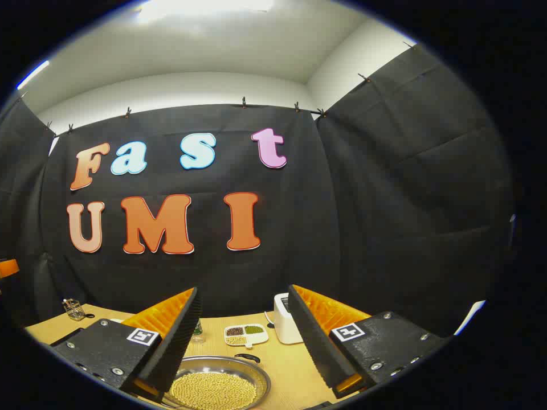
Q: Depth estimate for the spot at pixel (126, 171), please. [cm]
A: About 69.0 centimeters from the camera.
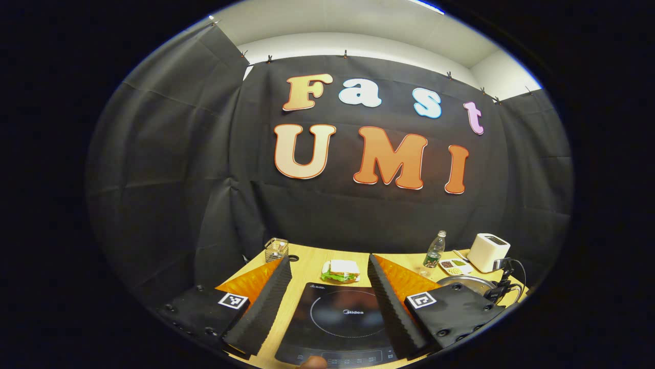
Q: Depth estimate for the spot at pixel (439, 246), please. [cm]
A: About 45.9 centimeters from the camera.
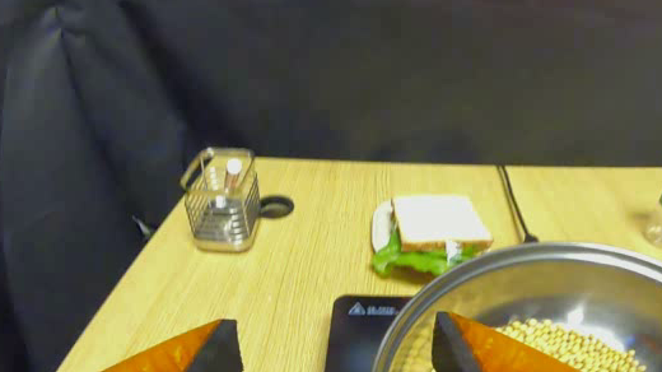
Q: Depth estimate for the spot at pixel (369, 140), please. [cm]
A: About 71.8 centimeters from the camera.
